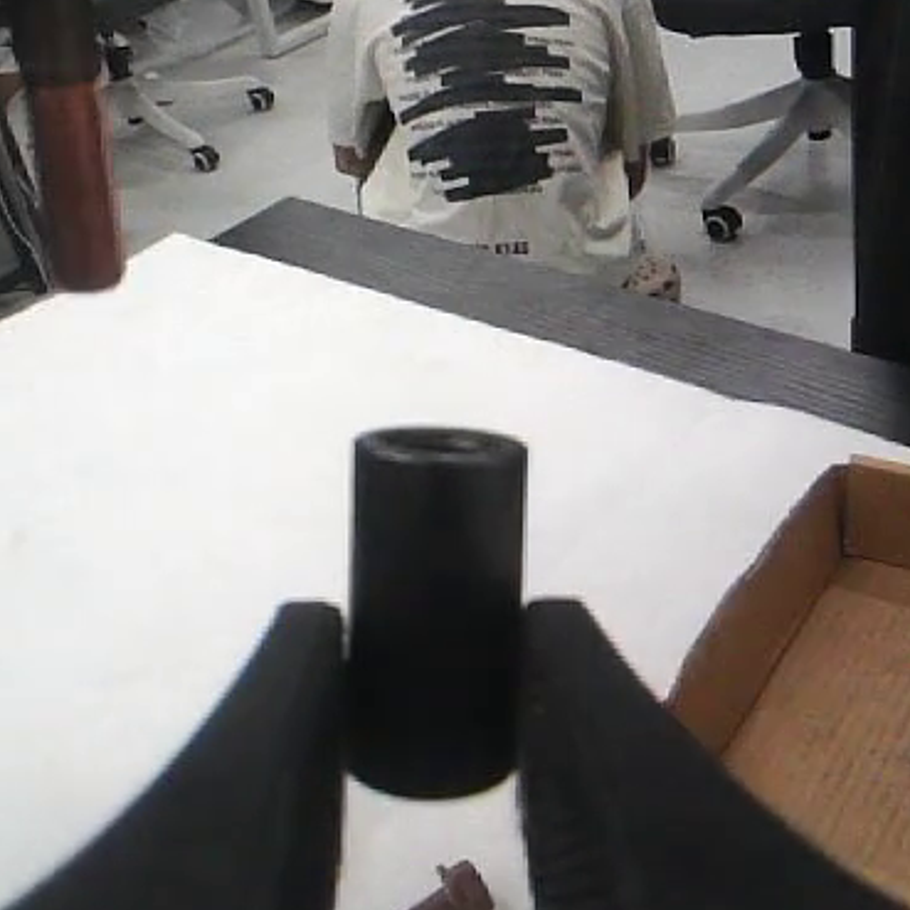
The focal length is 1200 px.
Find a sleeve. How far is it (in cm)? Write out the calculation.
Location: (437, 536)
Edge pixels: (428, 800), (441, 428)
Apparent size = sqrt((441 - 428)**2 + (800 - 428)**2) = 372 px
Physical size ~ 3.5 cm
Depth = focal length * physical size / apparent size = 1200 * 3.5 / 372 = 11.3 cm
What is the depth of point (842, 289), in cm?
193.2
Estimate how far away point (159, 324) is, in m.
0.694
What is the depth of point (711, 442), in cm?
50.6
